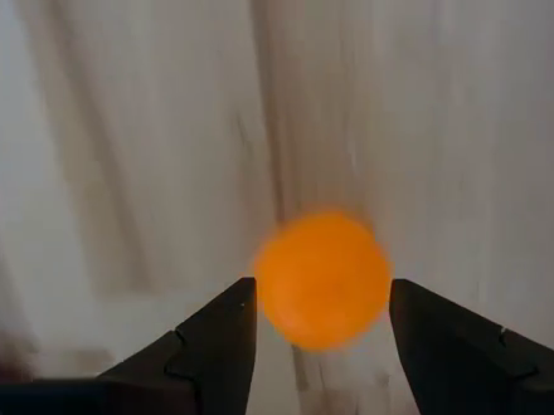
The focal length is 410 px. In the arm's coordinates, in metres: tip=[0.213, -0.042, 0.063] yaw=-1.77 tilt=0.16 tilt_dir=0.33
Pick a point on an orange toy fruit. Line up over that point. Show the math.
Orange toy fruit: at (321, 277)
Spot straight below the gripper: (324, 258)
Offset right in the picture ≈ -0.001 m
Offset up in the picture ≈ -0.006 m
Picture right, in the arm's axes = (cos(yaw), sin(yaw)) = (cos(-1.77), sin(-1.77)) = (-0.198, -0.980)
Picture up, in the arm's axes = (-sin(yaw), cos(yaw)) = (0.980, -0.198)
Move = offset right × picture right + offset up × picture up = -0.001 × (-0.198, -0.980) + (-0.006) × (0.980, -0.198) = (-0.006, 0.002) m
New position = tip + move = (0.213, -0.042) + (-0.006, 0.002) = (0.207, -0.040) m
Length of the move = √((-0.006)² + 0.002²) = 0.006 m
Lined up before moving (within 0.02 m)? 0.006 < 0.02, so yes
